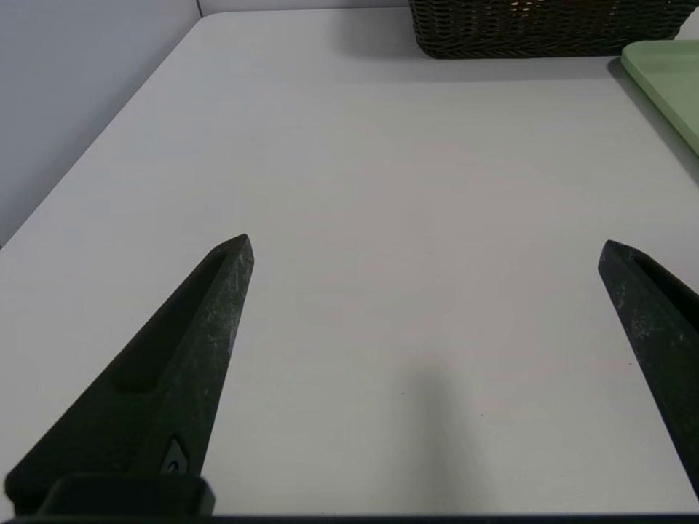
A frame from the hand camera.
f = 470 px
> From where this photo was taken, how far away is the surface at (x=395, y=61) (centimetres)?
about 43.6 cm
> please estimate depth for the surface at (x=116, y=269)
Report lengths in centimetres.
about 26.2 cm
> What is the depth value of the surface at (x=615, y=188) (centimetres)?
about 27.5 cm
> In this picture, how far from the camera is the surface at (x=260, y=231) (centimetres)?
about 27.4 cm
